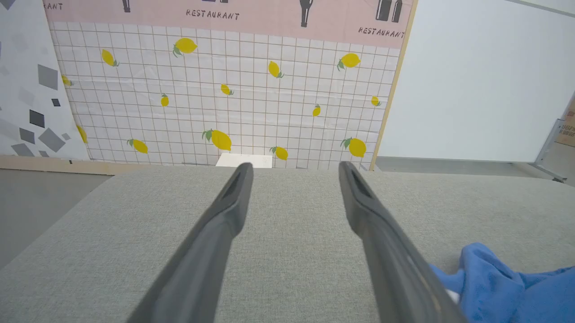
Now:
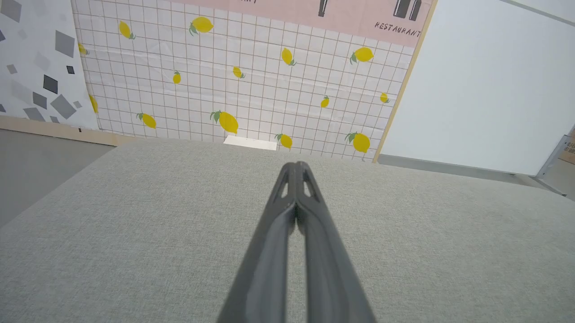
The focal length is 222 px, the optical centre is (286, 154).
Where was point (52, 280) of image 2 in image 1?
out of view
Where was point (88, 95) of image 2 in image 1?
[76, 126]
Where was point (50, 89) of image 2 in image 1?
[36, 124]
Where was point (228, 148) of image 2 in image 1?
[220, 172]
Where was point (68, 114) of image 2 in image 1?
[57, 147]
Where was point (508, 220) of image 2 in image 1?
[517, 219]
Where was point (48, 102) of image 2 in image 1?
[36, 137]
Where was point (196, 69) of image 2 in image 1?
[183, 90]
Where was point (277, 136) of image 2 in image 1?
[272, 149]
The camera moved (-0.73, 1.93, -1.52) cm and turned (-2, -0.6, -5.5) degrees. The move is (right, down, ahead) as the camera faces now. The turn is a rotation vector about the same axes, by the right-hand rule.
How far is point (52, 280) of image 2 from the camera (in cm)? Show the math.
Match in image 1: out of view, so can't triangulate
Depth by eye ≈ 18.3 cm
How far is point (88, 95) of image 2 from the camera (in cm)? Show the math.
Match in image 1: (76, 126)
Lens distortion: too large to triangulate
Depth by eye ≈ 85.4 cm
